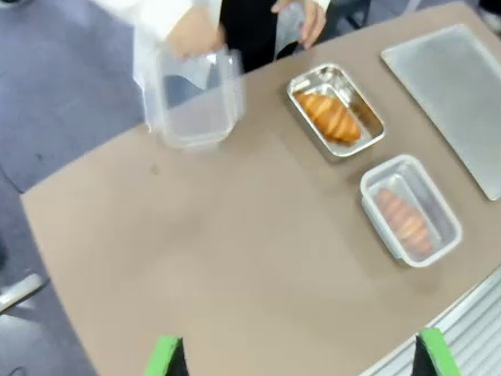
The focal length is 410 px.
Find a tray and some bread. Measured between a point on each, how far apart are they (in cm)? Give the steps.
Tray: pixel (327, 80), depth: about 79.2 cm
Bread: pixel (335, 121), depth: about 74.5 cm
Difference in the image plane: about 10.0 cm
Depth difference = 79.2 - 74.5 = 4.7 cm
Distance = sqrt(difference in the image plane^2 + depth difference^2) = sqrt(10.0^2 + 4.7^2) = 11.0 cm
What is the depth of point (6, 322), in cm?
138.2
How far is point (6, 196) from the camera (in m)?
1.51
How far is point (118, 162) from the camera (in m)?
0.70
